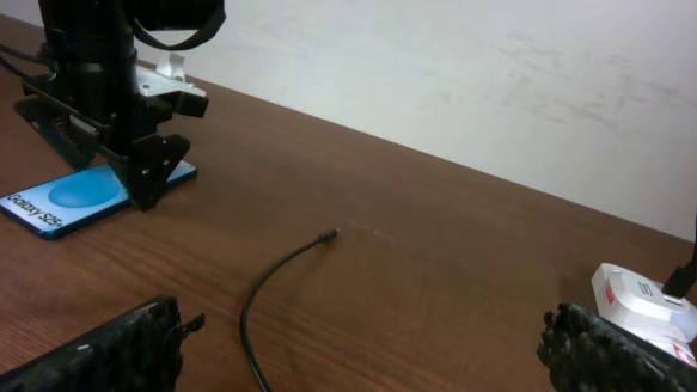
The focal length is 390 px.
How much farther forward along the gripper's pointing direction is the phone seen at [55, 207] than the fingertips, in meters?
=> 0.224 meters
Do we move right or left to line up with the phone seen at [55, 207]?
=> left
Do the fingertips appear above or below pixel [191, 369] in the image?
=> above
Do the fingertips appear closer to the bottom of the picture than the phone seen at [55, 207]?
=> yes
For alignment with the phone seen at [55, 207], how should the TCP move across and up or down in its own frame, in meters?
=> left: 0.280 meters, down: 0.095 meters
